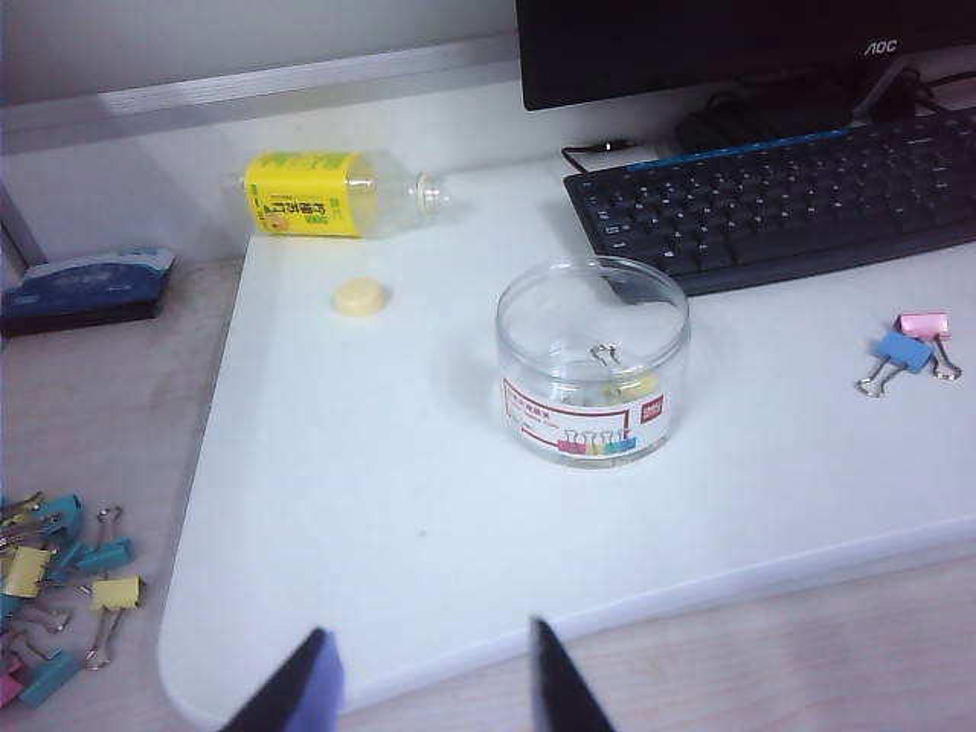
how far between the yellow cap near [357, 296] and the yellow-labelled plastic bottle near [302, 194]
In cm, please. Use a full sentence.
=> The actual distance between the yellow cap near [357, 296] and the yellow-labelled plastic bottle near [302, 194] is close to 11.5 centimetres.
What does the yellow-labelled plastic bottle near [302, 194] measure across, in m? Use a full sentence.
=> A gripper closing on the yellow-labelled plastic bottle near [302, 194] needs an opening of about 0.063 metres.
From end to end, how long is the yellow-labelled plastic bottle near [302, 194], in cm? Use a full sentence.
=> The real-world length of the yellow-labelled plastic bottle near [302, 194] comes to approximately 15.7 centimetres.
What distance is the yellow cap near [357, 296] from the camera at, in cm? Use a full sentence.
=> The distance between the lens and the yellow cap near [357, 296] is 47.9 centimetres.
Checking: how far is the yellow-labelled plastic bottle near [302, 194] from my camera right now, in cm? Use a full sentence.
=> The yellow-labelled plastic bottle near [302, 194] is at a depth of 53.6 centimetres.
